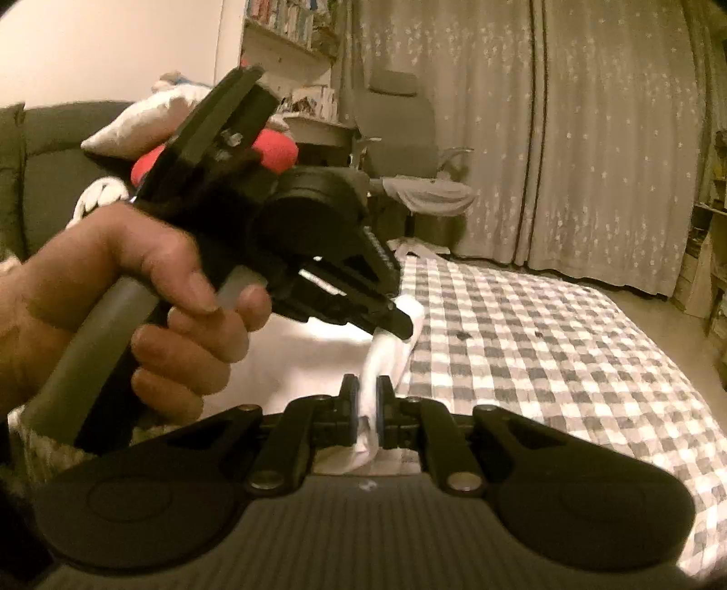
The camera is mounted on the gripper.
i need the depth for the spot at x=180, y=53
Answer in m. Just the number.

0.910

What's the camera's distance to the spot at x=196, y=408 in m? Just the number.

0.118

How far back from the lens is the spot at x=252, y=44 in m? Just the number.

1.293

